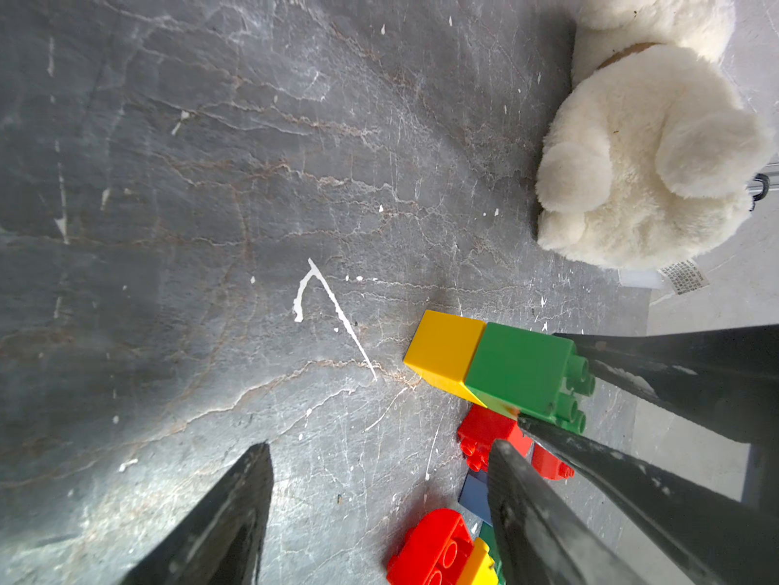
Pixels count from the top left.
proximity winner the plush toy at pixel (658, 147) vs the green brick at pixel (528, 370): green brick
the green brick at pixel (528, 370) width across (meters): 0.033
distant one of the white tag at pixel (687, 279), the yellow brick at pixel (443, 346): white tag
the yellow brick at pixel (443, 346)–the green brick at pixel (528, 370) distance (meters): 0.044
